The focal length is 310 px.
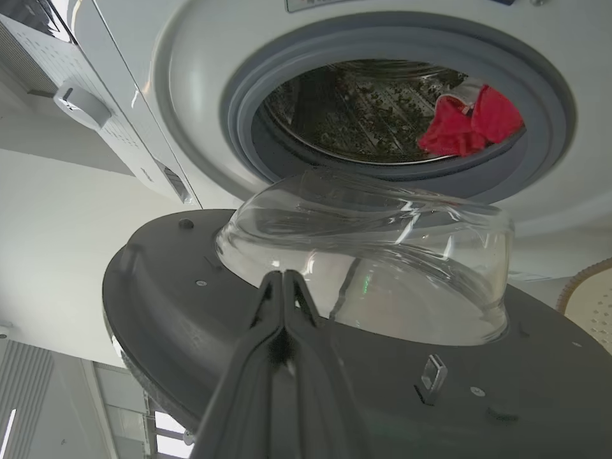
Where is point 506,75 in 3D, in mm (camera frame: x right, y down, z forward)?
(122, -94, 200)

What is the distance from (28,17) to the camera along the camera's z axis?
0.716ft

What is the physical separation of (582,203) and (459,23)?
0.258m

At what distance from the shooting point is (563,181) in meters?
0.298

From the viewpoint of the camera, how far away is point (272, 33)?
20.1 cm

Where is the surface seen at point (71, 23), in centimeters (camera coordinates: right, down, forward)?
(-17.5, -15.6, 21.1)

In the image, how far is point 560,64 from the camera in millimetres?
190

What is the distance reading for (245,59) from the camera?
0.224 metres

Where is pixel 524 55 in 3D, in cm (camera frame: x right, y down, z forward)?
(12.5, -10.0, 18.7)

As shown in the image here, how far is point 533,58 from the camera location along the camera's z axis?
18.8 centimetres

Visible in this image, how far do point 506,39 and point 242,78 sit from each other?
0.172m

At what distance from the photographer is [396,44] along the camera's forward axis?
19.4 cm

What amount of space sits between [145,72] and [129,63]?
1.3cm

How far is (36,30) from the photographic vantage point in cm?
22.8

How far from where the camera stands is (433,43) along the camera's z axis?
19.0 centimetres

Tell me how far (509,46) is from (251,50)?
0.158 m
